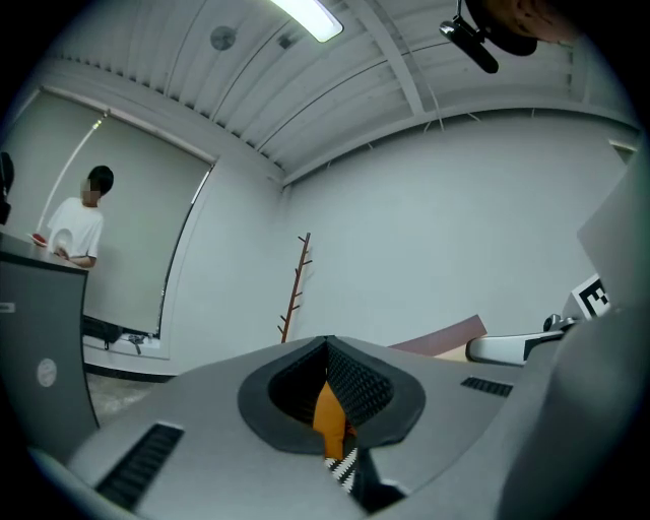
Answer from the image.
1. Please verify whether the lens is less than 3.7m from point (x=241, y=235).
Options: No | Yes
Yes
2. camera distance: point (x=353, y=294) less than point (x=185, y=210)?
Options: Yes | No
Yes
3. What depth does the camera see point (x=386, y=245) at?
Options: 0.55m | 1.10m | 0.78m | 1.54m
1.10m
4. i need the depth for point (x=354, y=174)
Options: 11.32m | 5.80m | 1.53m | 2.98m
1.53m
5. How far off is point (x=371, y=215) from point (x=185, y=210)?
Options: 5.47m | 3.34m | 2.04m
2.04m
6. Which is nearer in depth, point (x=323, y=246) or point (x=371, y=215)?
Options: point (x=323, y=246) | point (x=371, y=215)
point (x=371, y=215)
